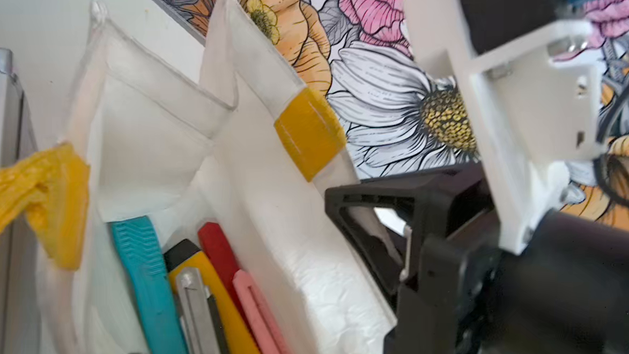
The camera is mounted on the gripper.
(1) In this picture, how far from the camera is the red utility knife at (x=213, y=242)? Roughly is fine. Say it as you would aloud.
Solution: thirty-four centimetres
